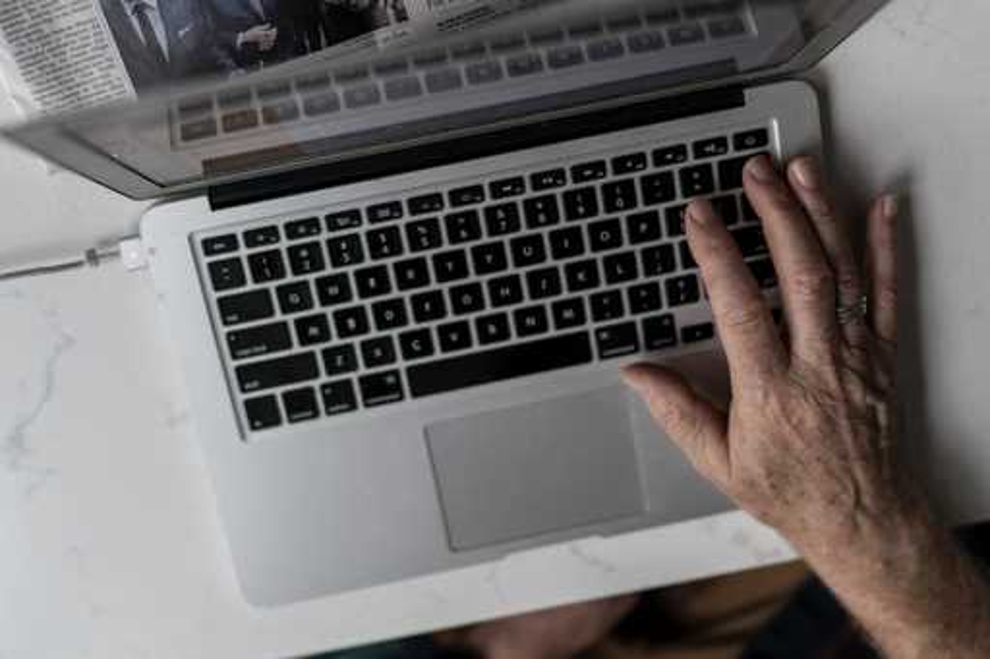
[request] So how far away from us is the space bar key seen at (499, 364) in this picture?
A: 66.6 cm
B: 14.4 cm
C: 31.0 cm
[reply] A
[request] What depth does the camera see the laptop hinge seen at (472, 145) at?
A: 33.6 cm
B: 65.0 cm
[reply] B
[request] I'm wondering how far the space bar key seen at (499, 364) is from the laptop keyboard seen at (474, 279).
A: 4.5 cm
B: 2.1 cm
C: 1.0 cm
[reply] A
